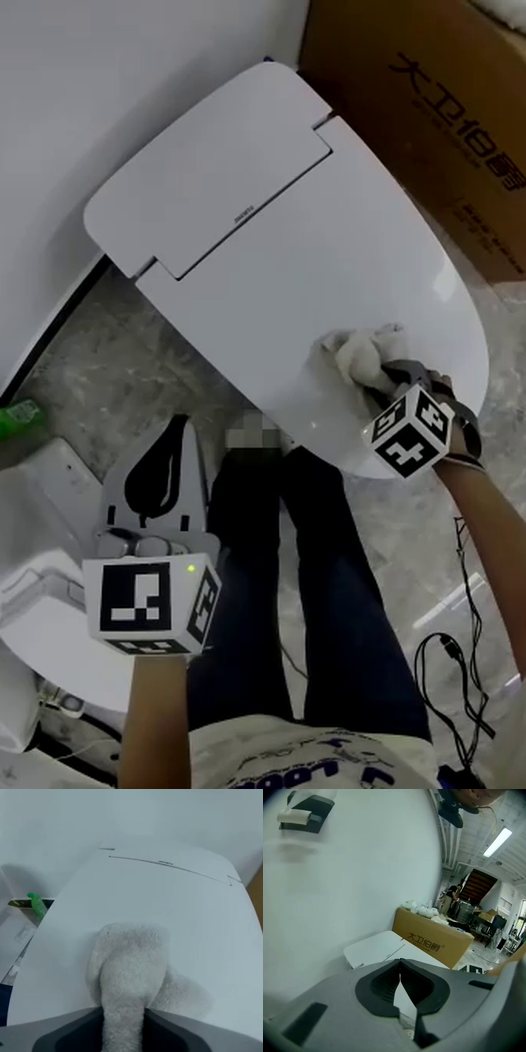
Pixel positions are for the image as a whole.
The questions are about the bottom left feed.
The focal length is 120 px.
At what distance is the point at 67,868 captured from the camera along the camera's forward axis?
621 mm

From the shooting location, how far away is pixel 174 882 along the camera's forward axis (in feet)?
0.789

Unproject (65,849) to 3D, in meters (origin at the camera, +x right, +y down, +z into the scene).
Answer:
(-0.309, -0.364, 0.543)

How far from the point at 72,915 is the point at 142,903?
0.110 meters

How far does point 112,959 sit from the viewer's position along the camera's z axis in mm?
102

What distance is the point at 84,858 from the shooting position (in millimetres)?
574

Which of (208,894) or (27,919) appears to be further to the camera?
(27,919)

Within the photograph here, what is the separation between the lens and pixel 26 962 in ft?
0.420

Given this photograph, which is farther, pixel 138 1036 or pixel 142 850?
pixel 142 850

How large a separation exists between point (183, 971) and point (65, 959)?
0.148 m

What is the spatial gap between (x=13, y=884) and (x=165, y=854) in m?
1.047

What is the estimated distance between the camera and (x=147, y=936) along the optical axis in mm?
114

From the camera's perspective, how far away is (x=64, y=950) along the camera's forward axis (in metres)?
0.143

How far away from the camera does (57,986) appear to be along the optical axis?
0.115 m

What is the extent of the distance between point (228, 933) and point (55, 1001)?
263 mm

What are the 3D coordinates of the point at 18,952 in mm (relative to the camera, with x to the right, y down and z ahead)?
(-735, 171, 600)

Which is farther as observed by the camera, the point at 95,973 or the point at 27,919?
the point at 27,919

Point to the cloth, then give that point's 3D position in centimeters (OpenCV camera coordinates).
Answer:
(125,984), at (-0.4, 5.1, 8.9)
